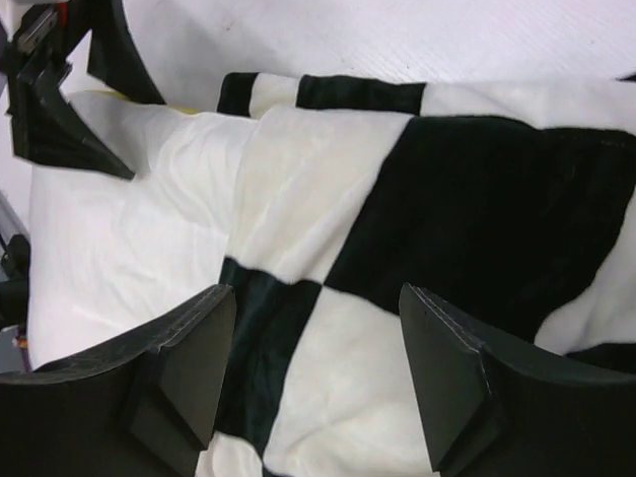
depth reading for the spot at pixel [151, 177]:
358 millimetres
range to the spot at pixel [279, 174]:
285 millimetres
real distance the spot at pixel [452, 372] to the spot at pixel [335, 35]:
338 millimetres
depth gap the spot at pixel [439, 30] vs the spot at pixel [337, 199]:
54 millimetres
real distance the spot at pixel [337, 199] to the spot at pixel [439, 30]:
174 millimetres
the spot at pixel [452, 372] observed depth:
92 millimetres
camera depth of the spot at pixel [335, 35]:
355 millimetres
